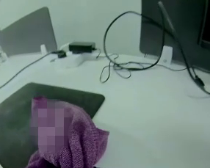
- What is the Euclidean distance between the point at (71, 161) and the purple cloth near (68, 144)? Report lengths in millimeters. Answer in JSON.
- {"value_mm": 16}
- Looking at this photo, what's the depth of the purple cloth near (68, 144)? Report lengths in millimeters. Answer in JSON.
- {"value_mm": 87}
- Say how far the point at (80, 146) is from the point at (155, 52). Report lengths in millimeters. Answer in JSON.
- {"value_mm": 427}
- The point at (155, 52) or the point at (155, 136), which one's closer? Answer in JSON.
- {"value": "point at (155, 136)"}
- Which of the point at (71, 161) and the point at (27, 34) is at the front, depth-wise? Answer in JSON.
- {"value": "point at (71, 161)"}
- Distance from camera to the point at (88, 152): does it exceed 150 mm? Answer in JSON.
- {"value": false}
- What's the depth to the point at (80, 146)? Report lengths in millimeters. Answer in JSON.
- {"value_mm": 87}
